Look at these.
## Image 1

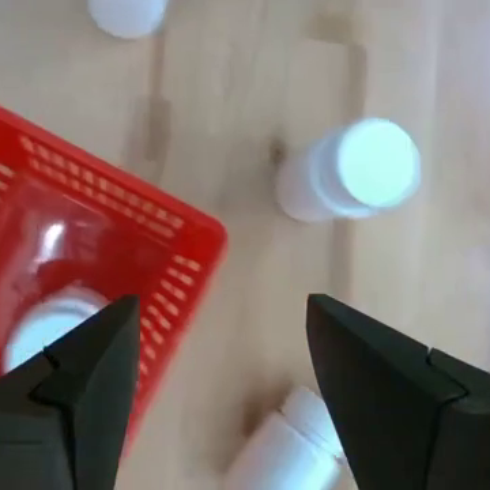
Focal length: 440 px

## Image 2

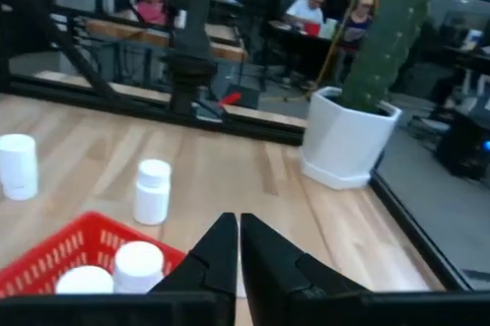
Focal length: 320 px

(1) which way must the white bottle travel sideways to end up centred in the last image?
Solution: Right
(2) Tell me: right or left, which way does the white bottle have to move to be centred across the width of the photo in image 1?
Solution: Left
